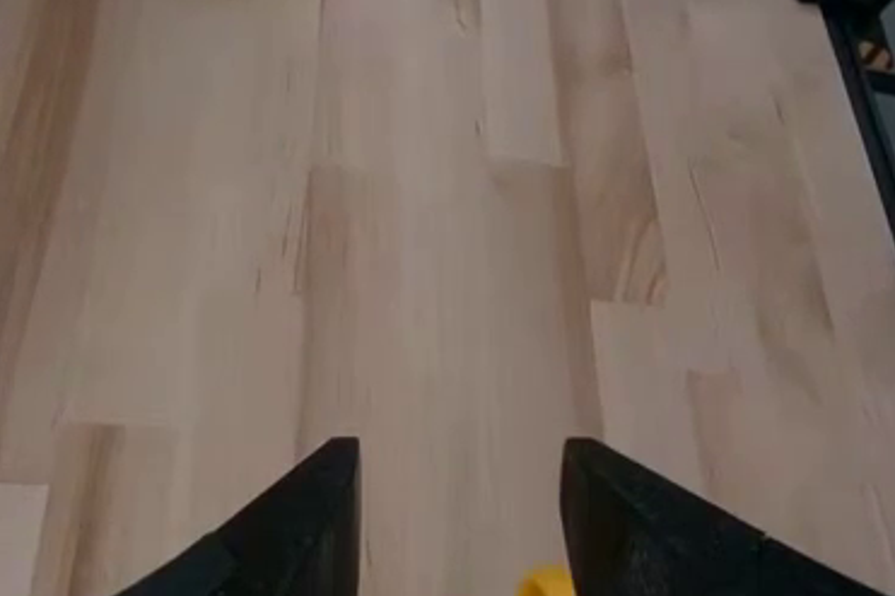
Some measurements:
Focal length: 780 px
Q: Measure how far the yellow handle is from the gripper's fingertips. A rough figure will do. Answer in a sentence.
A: It measures 15 centimeters.
